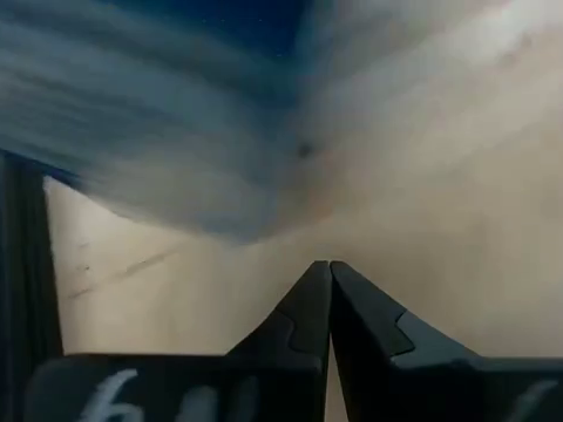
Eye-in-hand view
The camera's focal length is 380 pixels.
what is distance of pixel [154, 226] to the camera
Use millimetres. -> 147 millimetres.
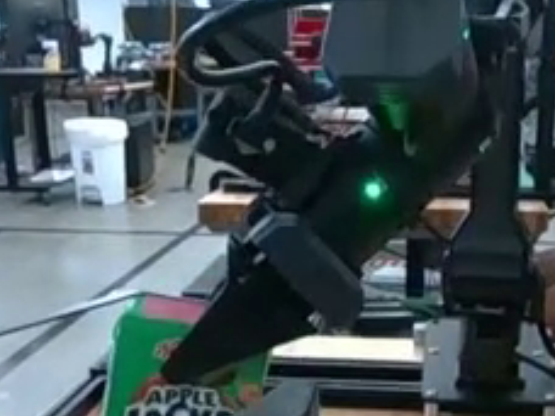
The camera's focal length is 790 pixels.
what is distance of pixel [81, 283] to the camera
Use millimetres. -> 3947 millimetres.
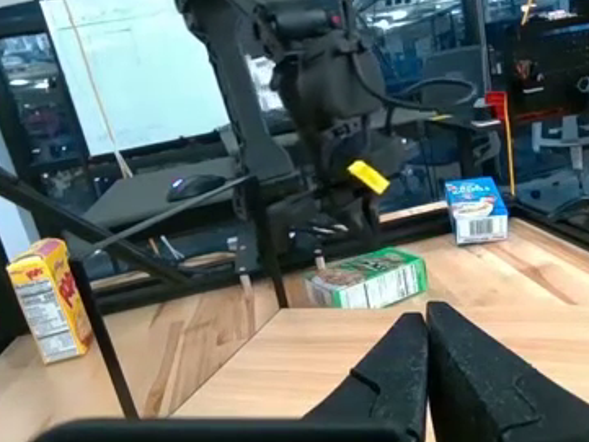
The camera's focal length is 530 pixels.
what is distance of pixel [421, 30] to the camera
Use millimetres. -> 3453 millimetres.
